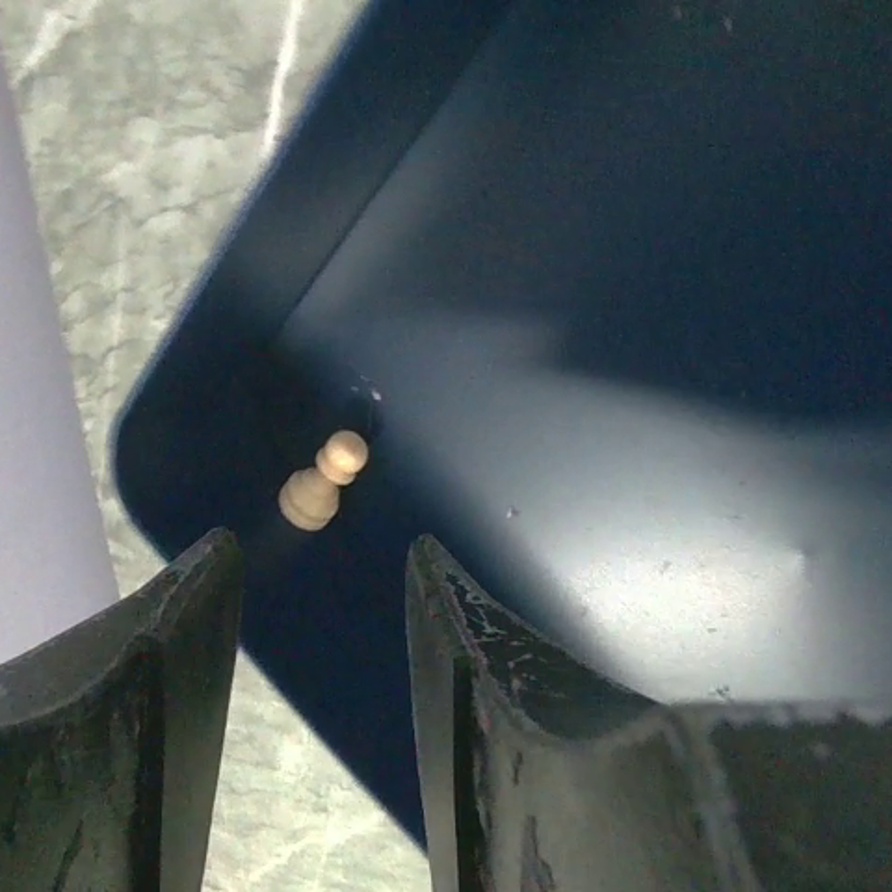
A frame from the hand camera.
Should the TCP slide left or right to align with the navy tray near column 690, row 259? right
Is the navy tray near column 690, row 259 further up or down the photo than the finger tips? up
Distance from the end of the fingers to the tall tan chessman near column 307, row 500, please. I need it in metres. 0.057m
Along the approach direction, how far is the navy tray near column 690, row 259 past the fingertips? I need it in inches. 1.9in
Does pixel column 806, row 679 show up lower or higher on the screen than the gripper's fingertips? lower
